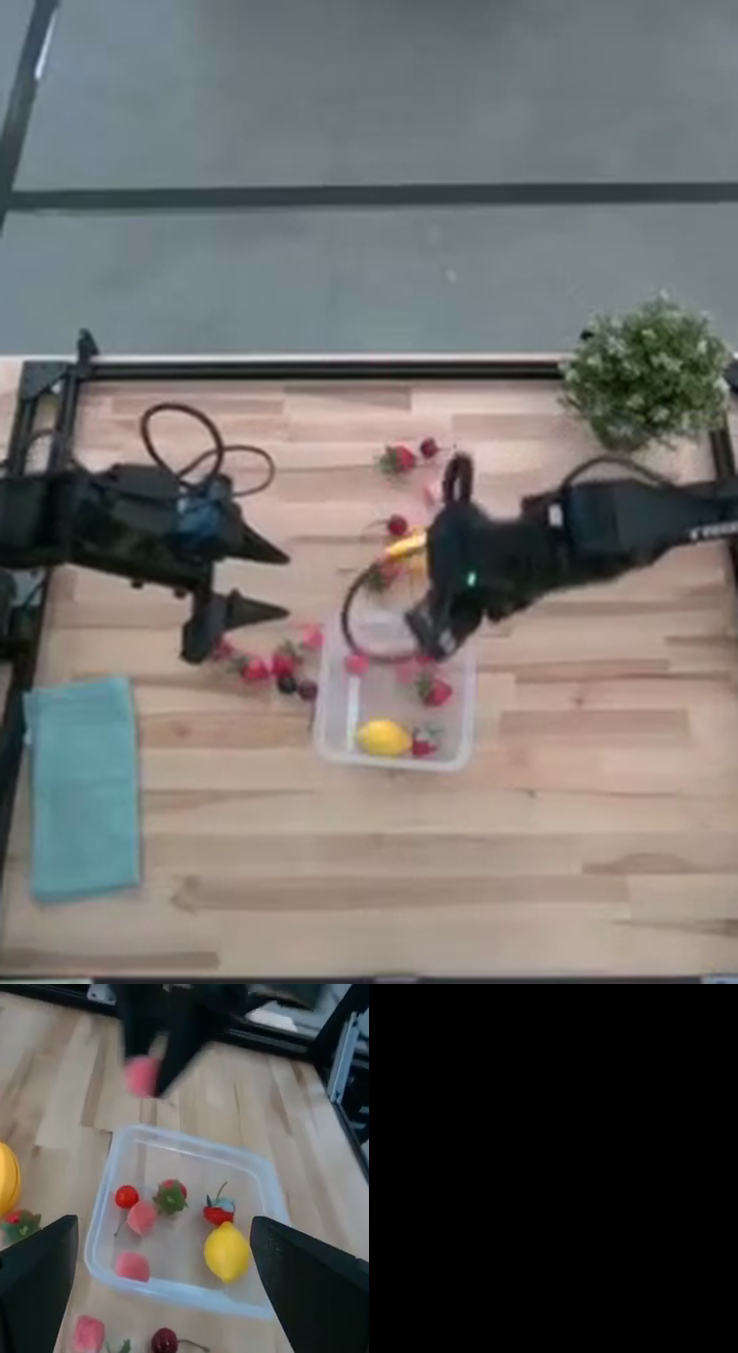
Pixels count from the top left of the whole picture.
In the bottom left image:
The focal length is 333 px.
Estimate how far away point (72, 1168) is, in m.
0.37
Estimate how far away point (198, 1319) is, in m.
0.30
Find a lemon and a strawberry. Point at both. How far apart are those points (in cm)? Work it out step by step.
Lemon: pixel (225, 1251), depth: about 30.5 cm
Strawberry: pixel (169, 1198), depth: about 33.7 cm
Difference in the image plane: about 6.8 cm
Depth difference = 33.7 - 30.5 = 3.2 cm
Distance = sqrt(difference in the image plane^2 + depth difference^2) = sqrt(6.8^2 + 3.2^2) = 7.5 cm
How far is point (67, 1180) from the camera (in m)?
0.36
